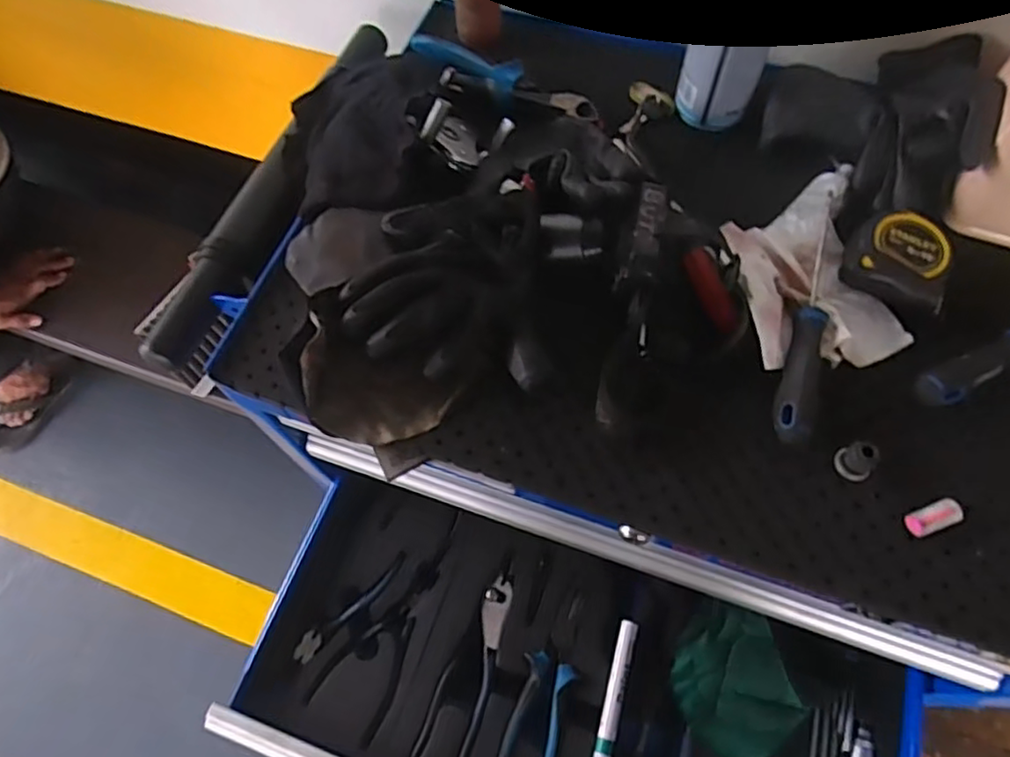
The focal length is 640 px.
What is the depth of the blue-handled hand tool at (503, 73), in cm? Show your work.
Edge pixels: (410, 51), (595, 108)
True size across the line of sight ≈ 17.1 cm
Size in the image = sqrt((595 - 410)^2 + (108 - 51)^2) = 194 px
Depth = focal length * true size / size in the image = 640 * 17.1 / 194 = 56.4 cm
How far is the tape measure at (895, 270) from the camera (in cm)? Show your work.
Edge pixels: (844, 245), (950, 272)
True size across the line of sight ≈ 7.9 cm
Size in the image = sqrt((950 - 844)^2 + (272 - 245)^2) = 109 px
Depth = focal length * true size / size in the image = 640 * 7.9 / 109 = 46.4 cm
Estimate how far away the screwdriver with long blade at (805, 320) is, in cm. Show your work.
Edge pixels: (830, 196), (789, 443)
True size across the line of sight ≈ 18.2 cm
Size in the image = sqrt((830 - 789)^2 + (443 - 196)^2) = 250 px
Depth = focal length * true size / size in the image = 640 * 18.2 / 250 = 46.6 cm
